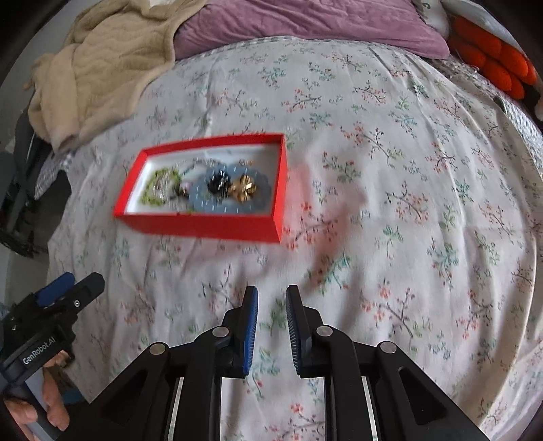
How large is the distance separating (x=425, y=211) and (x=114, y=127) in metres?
0.589

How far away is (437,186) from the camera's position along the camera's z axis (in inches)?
7.42

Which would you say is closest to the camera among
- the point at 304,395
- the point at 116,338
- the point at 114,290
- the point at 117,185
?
the point at 304,395

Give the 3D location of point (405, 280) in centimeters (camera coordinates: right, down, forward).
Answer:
(12.2, 3.8, 16.2)

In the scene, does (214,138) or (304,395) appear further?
(214,138)

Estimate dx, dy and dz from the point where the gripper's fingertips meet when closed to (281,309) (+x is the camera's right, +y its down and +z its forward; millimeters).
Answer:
(7, 26, 48)

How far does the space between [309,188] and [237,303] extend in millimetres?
139

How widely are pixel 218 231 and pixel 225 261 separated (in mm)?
29

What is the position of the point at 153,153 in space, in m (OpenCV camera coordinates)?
(-0.145, -0.105, 0.212)

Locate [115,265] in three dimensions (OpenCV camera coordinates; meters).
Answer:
(-0.203, 0.035, 0.214)

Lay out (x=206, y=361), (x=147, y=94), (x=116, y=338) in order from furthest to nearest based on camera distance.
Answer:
(x=147, y=94) > (x=116, y=338) > (x=206, y=361)

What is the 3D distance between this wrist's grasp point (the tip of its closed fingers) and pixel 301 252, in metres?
0.074

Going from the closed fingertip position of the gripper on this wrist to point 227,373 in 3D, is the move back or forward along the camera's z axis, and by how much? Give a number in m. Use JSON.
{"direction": "back", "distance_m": 0.064}

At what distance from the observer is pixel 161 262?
20.8cm

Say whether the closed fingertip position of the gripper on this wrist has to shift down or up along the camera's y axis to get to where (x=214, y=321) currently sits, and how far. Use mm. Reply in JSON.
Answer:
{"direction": "down", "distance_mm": 43}

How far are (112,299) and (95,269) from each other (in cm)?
7.0

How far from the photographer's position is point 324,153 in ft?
0.750

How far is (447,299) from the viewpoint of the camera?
5.80 inches

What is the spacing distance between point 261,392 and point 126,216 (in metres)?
0.216

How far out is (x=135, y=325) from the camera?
0.617 ft

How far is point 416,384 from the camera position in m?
0.045

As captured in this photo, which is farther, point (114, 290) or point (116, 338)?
point (114, 290)

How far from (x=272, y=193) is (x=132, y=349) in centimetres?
22.9

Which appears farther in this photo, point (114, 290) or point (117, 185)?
point (117, 185)

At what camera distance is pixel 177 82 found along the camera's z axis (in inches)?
11.91

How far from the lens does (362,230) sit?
0.597 ft

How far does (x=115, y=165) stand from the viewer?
0.995 ft
